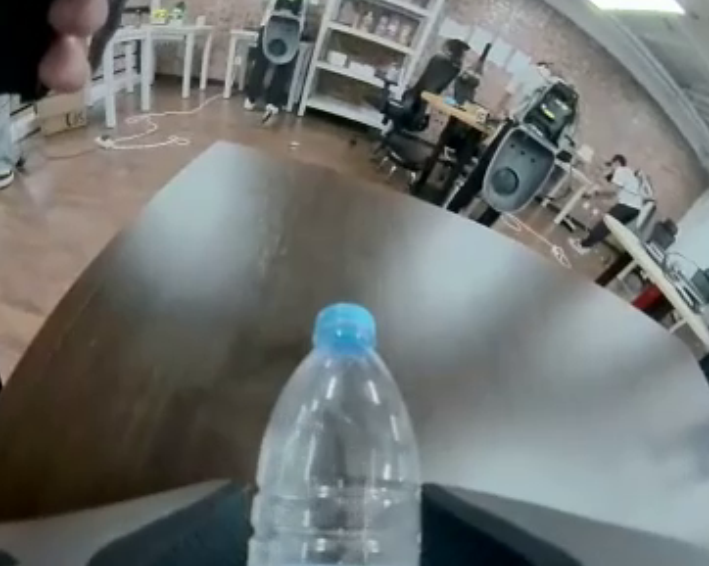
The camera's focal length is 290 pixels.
How much distance lies between the surface at (x=518, y=220) and the surface at (x=498, y=453), point to point? Reply in plain English.
roughly 3.64 m
Between the surface at (x=498, y=453) and the surface at (x=116, y=212), how much farther out is the latter? Reply in plain English.
By about 1.30 m.
Estimate depth: the surface at (x=412, y=218). Reply in plain English.
It's about 0.36 m away.
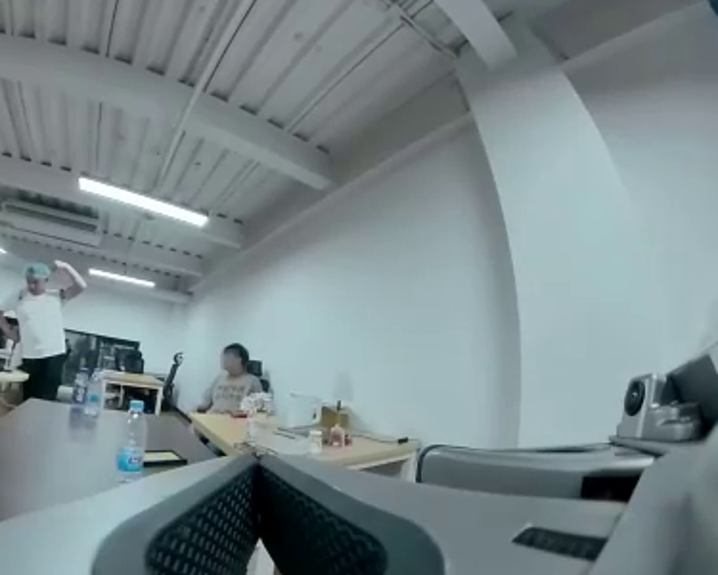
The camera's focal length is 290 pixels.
How much distance lies between the blue label at (x=131, y=459) and the surface at (x=92, y=330), point to point? Reply in plain English.
roughly 5.50 m
Between the blue label at (x=131, y=459) and the surface at (x=92, y=330), how much farther out is the latter? Reply in plain English.
By about 3.34 m.
Estimate depth: the surface at (x=508, y=271). Reply in plain English.
It's about 1.60 m away.
